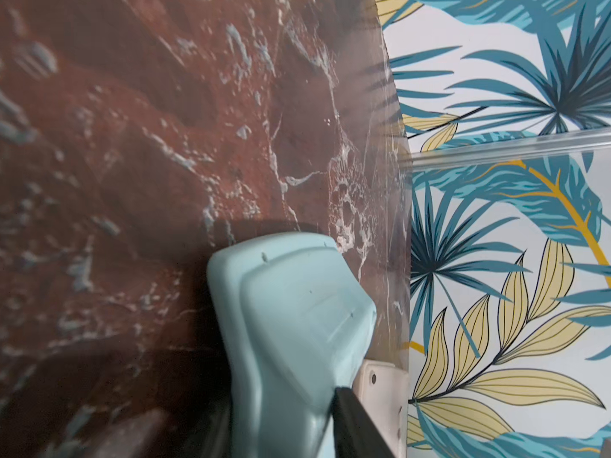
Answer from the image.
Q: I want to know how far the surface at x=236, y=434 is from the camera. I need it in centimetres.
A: 8.0
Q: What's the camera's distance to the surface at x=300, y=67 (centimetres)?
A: 16.5
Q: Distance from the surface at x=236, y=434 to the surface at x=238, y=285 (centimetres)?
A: 4.0
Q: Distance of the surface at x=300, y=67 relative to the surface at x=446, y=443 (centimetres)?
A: 80.5
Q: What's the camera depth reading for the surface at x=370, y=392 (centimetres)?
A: 25.3
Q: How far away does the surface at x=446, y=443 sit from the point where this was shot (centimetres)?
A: 66.8
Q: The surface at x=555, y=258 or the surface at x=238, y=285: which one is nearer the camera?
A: surface at x=238, y=285
